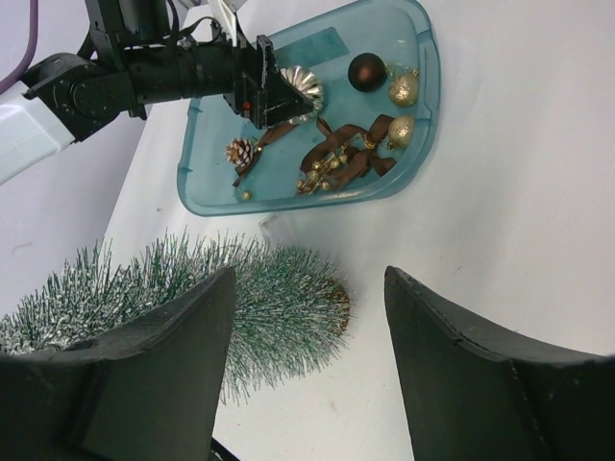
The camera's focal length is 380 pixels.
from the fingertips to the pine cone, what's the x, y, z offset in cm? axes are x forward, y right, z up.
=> 41.3, -10.9, 13.6
